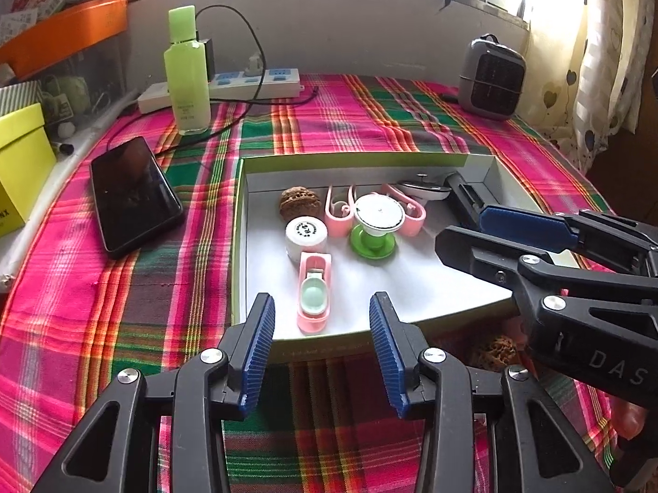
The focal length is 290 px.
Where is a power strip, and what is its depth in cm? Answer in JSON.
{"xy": [280, 83], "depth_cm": 37.3}
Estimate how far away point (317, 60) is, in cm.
52.5
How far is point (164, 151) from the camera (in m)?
0.277
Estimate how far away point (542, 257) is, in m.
0.083
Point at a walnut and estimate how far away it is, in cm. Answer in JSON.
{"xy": [299, 201], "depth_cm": 19.9}
